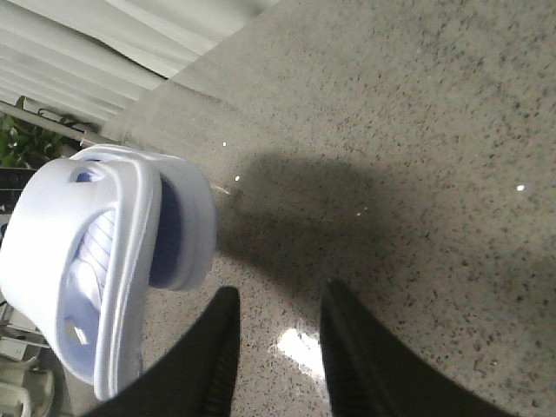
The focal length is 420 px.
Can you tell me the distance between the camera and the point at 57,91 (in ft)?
4.50

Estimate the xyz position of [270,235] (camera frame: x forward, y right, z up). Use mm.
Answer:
(367, -9, -31)

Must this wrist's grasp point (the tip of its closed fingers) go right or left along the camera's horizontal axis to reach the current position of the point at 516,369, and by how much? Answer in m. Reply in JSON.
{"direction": "right", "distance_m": 0.096}

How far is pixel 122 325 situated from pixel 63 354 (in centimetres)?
4.7

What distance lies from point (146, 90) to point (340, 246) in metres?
0.93

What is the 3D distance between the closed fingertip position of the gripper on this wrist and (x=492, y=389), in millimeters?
119

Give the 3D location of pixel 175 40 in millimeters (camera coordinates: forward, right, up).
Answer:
(707, -176, 263)

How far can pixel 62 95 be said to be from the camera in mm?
1391

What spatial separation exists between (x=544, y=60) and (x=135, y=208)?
21.0 cm

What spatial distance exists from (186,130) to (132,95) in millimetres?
562

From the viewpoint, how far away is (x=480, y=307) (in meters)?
0.20

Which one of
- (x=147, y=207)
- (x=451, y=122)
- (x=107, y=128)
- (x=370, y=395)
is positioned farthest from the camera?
(x=107, y=128)

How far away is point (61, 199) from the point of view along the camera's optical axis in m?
0.24

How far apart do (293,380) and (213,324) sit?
21.6 centimetres

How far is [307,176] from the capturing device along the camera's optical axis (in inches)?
13.80

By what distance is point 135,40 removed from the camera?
29.18 inches

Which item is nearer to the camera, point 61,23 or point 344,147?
point 344,147

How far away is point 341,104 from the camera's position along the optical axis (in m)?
0.34

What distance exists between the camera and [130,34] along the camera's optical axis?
727 mm

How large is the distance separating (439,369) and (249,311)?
0.18 m

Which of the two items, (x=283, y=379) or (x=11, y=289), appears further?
(x=283, y=379)

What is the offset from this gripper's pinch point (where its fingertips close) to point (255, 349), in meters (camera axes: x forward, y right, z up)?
(0.213, -0.020, -0.084)

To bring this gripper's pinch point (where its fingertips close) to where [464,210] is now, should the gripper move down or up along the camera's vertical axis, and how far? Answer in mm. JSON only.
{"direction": "up", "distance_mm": 26}

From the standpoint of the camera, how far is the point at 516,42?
0.23 m

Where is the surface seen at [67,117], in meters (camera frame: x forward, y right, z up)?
(1.681, -0.839, 0.321)

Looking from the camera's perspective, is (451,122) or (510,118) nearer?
(510,118)

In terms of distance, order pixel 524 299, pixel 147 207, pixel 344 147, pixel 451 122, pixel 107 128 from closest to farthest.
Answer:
pixel 524 299 < pixel 147 207 < pixel 451 122 < pixel 344 147 < pixel 107 128
